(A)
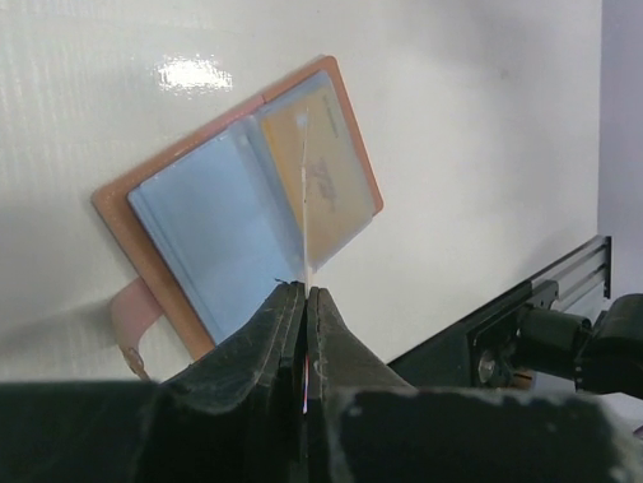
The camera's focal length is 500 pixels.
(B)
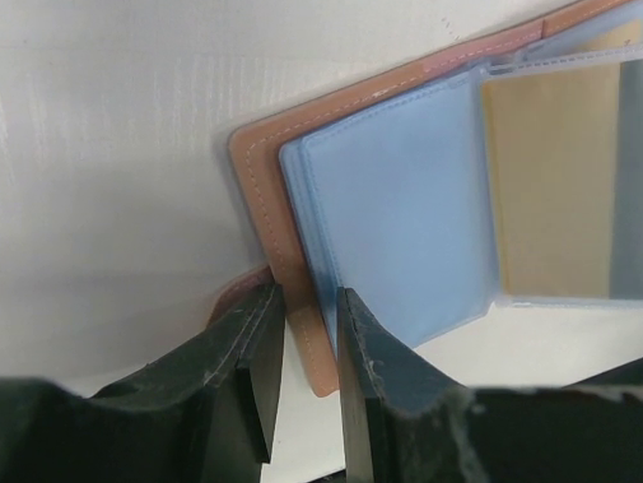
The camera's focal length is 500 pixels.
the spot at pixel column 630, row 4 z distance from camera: 15.9 centimetres
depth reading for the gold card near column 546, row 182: 15.8 centimetres
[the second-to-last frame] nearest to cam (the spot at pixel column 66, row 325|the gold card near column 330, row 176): the spot at pixel column 66, row 325
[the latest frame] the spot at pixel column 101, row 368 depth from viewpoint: 14.0 centimetres
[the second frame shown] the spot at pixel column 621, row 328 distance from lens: 27.7 centimetres
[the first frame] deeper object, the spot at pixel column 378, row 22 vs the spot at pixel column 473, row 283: the spot at pixel column 473, row 283
